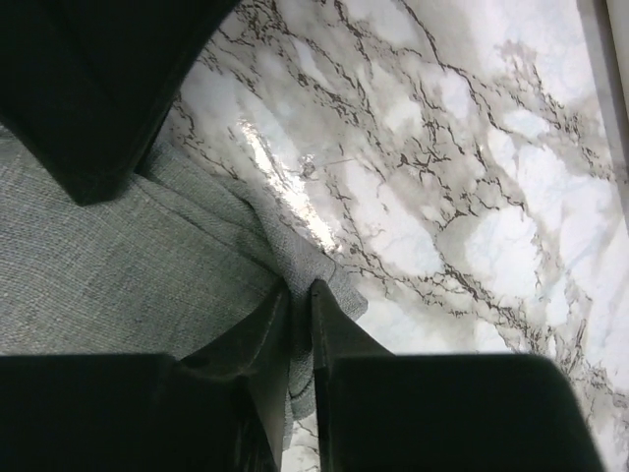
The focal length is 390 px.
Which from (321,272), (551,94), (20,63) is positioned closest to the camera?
(20,63)

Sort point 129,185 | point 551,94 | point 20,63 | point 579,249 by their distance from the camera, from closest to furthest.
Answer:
1. point 20,63
2. point 129,185
3. point 551,94
4. point 579,249

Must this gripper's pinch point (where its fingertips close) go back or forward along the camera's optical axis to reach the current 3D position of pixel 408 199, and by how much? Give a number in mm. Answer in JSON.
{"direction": "forward", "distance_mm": 23}

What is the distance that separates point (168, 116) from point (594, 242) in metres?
0.24

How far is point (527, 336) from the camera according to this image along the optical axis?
9.07 inches

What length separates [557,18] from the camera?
0.553 ft

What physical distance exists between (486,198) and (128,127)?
6.21 inches

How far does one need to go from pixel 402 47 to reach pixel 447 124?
1.51 inches

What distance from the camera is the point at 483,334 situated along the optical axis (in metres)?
0.22

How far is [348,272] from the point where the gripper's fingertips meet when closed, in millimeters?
32

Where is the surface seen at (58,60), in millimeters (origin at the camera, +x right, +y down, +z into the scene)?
(-56, -38, 82)

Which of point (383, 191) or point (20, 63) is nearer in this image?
point (20, 63)

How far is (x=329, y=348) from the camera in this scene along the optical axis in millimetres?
82

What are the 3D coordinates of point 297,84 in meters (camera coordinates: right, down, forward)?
(-0.007, -0.056, 0.140)

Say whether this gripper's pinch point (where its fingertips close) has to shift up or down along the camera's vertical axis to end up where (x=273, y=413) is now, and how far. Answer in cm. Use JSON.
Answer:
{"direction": "down", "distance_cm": 1.8}

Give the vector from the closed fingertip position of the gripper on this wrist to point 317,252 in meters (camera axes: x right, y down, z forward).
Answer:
(0.006, -0.014, 0.013)

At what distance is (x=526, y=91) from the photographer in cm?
17.5

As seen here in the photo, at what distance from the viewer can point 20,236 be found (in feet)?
0.36

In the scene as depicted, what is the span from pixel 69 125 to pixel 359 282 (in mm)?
125

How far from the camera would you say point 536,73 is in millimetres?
174

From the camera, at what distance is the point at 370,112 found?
15.3 cm

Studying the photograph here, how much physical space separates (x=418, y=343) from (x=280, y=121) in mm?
133

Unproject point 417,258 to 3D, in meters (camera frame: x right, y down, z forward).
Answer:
(0.048, 0.010, 0.184)

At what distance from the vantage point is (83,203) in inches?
4.51

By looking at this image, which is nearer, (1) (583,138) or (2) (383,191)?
(2) (383,191)

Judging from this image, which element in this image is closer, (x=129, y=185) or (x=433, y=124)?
(x=129, y=185)

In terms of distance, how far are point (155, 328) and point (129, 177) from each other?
51 mm
